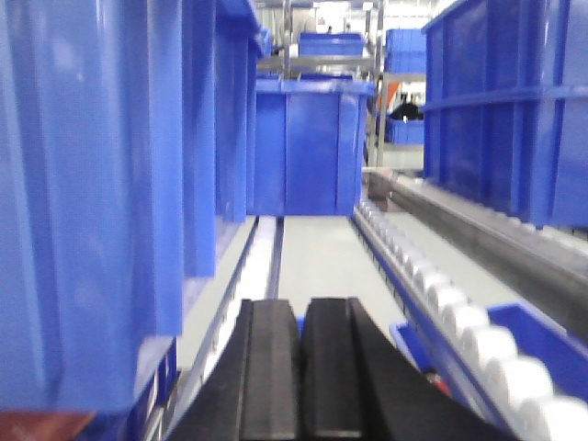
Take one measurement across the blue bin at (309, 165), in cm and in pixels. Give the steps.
Actual size ≈ 17.3 cm
Edge pixels: (306, 214), (315, 81)
Size in the image = √((315 − 306)² + (214 − 81)²) = 133 px
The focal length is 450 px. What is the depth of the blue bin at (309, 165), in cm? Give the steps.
Distance = focal length × actual size ÷ size in the image = 450 × 17.3 ÷ 133 = 58.5 cm
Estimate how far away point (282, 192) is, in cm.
60.1
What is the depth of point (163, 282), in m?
0.207
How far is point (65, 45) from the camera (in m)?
0.146
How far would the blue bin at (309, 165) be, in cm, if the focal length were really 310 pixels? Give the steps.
Distance = focal length × actual size ÷ size in the image = 310 × 17.3 ÷ 133 = 40.3 cm
